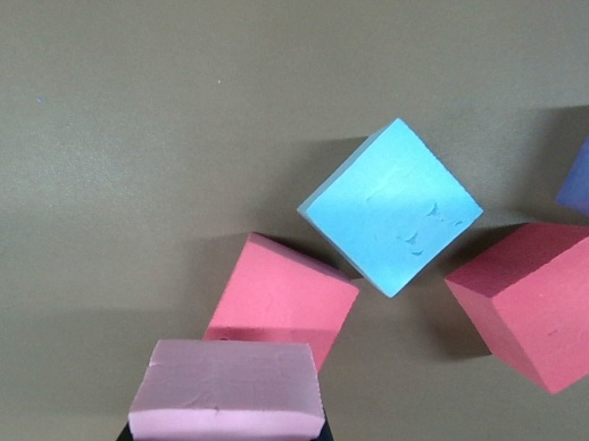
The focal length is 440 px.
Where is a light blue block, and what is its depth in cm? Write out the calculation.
Pixel: (392, 207)
Opposite edges: (344, 256), (439, 161)
Apparent size = sqrt((439 - 344)^2 + (256 - 161)^2) = 134 px
True size ≈ 6.1 cm
Distance = focal length * true size / apparent size = 440 * 6.1 / 134 = 20.0 cm
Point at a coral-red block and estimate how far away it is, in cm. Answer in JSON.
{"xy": [280, 301], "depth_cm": 21.5}
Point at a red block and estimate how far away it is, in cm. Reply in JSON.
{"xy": [537, 301], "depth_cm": 21.3}
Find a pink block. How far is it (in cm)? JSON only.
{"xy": [231, 392], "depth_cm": 13.6}
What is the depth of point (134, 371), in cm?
28.6
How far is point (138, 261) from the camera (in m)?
0.274
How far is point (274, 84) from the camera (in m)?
0.254
